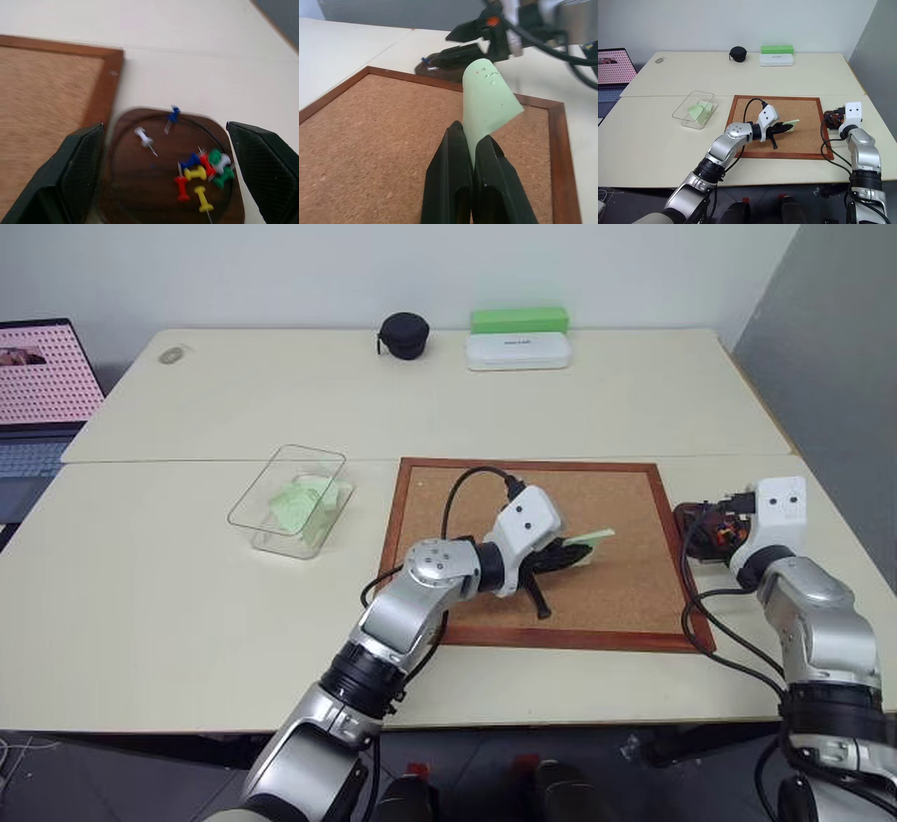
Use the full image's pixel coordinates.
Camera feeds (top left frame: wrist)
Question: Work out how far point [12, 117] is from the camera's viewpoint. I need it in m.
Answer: 0.132 m

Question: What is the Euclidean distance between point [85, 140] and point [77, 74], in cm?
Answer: 11.1 cm

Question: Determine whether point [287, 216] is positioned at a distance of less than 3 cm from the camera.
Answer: no

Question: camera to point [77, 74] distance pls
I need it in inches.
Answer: 6.6 in

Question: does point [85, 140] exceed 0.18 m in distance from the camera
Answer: no

